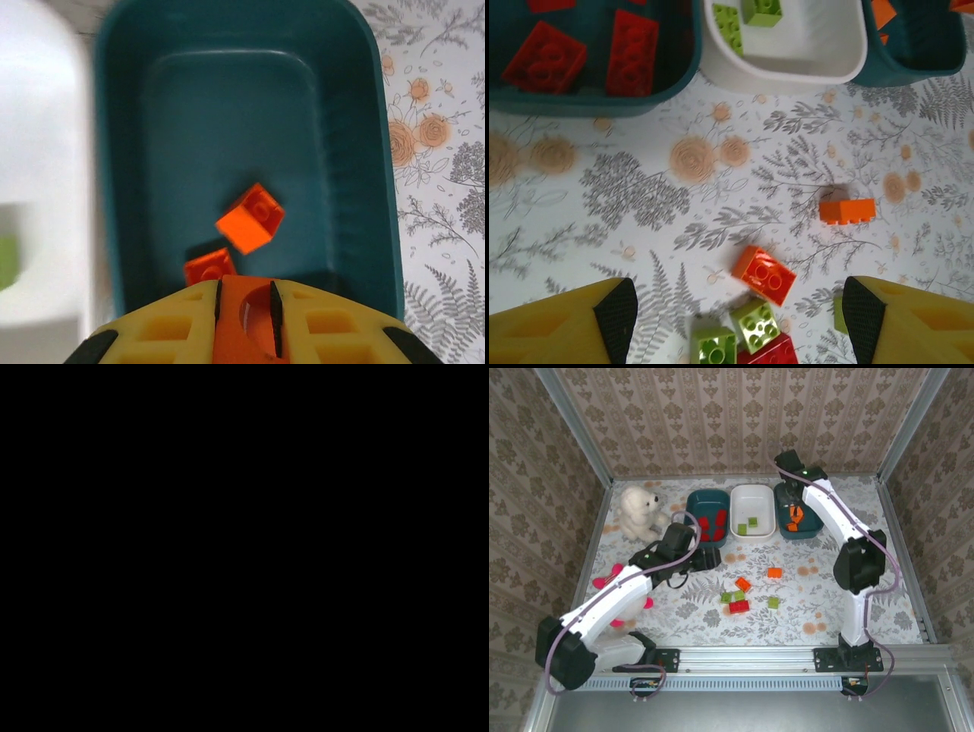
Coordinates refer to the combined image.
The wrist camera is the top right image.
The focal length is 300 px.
[request] Compute the x-y correction (tool frame, no approach) needed to point the gripper at the red brick at [767, 353]. Give it in millimetres. Answer in JSON. Use signs: + is right and down.
[reply] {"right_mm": 25, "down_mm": 165}
[request] In the direction the gripper is pointing, how far off is the red brick at [767, 353]? Give it in millimetres. Answer in JSON.
[reply] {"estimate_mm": 90}
[request] How far in front of the tool tip does the orange square at [764, 275] sit along the gripper's pointing direction, ignoring sideways offset? Give it in millimetres. Answer in JSON.
[reply] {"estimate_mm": 123}
[request] How far is the orange square at [764, 275] displaced sideways from the gripper fingers? Give it in millimetres. Answer in JSON. Positive means right.
[reply] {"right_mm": 24}
